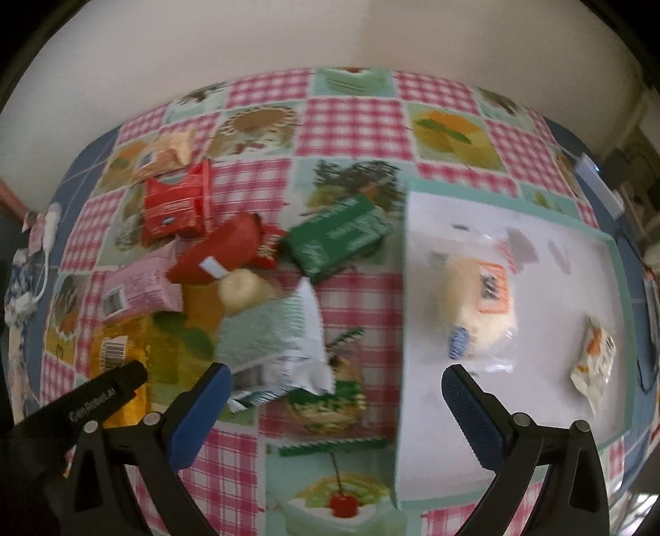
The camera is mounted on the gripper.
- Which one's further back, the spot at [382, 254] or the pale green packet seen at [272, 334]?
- The spot at [382, 254].
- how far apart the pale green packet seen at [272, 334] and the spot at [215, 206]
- About 157 mm.
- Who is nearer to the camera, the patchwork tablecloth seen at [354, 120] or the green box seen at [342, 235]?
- The green box.
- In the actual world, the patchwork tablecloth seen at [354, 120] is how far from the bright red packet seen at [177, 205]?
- About 212 mm.
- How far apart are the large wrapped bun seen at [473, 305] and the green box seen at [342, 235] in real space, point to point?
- About 95 mm.
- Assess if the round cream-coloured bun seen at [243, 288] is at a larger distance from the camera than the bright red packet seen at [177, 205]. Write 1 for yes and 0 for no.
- 0
